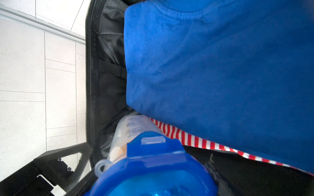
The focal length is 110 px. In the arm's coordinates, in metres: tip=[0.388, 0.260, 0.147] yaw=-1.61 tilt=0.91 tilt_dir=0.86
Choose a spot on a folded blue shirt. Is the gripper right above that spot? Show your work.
Folded blue shirt: at (220, 67)
Going straight down, the gripper lands at: (183, 150)
Offset right in the picture ≈ 0.045 m
Offset up in the picture ≈ 0.083 m
Picture right, in the arm's axes = (cos(yaw), sin(yaw)) = (cos(-1.61), sin(-1.61)) = (-0.039, -0.999)
Picture up, in the arm's axes = (-sin(yaw), cos(yaw)) = (0.999, -0.039)
Move = offset right × picture right + offset up × picture up = 0.045 × (-0.039, -0.999) + 0.083 × (0.999, -0.039) = (0.081, -0.048) m
Goal = tip + move = (0.388, 0.260) + (0.081, -0.048) = (0.469, 0.212) m
Distance to move = √(0.081² + (-0.048)²) = 0.094 m
Lined up (within 0.02 m)? 0.094 ≥ 0.02, so no
